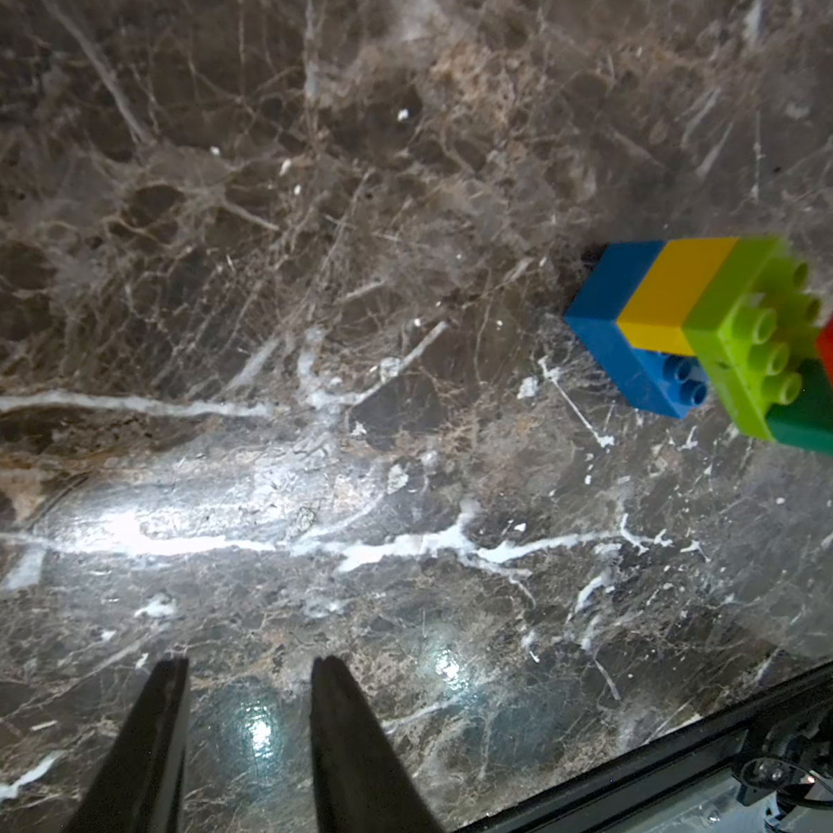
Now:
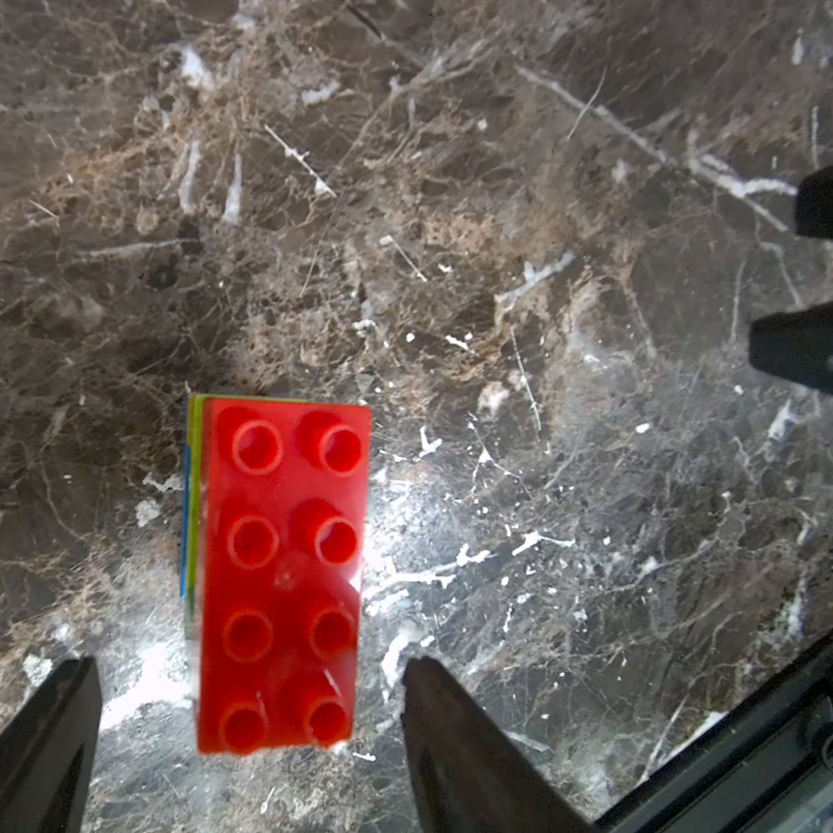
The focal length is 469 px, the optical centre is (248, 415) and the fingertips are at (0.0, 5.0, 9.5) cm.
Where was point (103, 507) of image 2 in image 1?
[505, 366]
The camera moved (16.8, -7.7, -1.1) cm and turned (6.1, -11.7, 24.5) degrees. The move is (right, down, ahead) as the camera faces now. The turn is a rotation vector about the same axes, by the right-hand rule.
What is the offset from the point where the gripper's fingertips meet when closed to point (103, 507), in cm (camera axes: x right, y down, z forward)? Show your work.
Match in image 1: (505, 366)
Lens distortion: small
Without the rotation = (505, 366) rotated by (-6.1, 11.7, -24.5) degrees = (597, 275)
Shift in x = 597 − 103 = 494 px
Pixels from centre = 597 − 248 = 349 px
Depth = (focal length × move right − pixels from centre × move ahead) / shift = (469 × 16.8 − 349 × (-1.1)) / 494 = (7879.2 − (-383.9)) / 494 = 8263.1 / 494 = 16.7 cm
Right of the camera ≈ -5.1 cm
Down from the camera ≈ 3.1 cm
From the fingertips = (right, down, depth) − fingertips = (-5.1, 3.1, 16.7) − (0.0, 5.0, 9.5) = (-5.1, -1.9, 7.2) cm
If I closed now, would that point be between the fingertips? no
